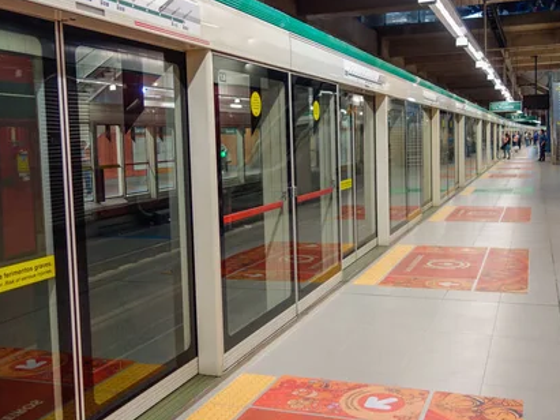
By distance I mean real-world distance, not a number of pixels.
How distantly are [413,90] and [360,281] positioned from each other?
175 inches

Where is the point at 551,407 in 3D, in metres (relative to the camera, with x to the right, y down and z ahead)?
(1.36, 0.99, 2.97)

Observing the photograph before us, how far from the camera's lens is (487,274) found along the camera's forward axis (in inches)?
229

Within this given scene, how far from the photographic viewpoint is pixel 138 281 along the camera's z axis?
6.11m

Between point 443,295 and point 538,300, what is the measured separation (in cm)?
77

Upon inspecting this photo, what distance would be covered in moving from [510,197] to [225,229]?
10239mm

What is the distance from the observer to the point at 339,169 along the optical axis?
19.1ft

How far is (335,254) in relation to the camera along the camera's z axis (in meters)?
5.82

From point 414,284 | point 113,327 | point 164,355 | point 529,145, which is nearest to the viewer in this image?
point 164,355

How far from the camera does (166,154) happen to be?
3.48 meters

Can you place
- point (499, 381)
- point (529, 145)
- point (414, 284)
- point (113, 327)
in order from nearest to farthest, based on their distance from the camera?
point (499, 381), point (113, 327), point (414, 284), point (529, 145)

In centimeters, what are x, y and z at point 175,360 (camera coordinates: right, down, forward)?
(-60, 86, 348)

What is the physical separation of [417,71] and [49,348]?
58.9 ft

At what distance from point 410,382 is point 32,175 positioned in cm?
223

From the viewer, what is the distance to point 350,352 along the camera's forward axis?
3855mm

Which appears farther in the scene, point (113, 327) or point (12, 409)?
point (113, 327)

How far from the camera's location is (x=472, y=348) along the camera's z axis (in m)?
3.84

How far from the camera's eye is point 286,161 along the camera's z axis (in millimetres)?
4591

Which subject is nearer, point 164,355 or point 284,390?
point 284,390

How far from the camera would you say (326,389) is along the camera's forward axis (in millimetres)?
3296

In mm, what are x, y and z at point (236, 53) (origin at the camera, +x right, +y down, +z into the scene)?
(-263, -948, 3625)

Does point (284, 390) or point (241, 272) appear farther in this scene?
point (241, 272)

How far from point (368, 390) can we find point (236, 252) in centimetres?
155
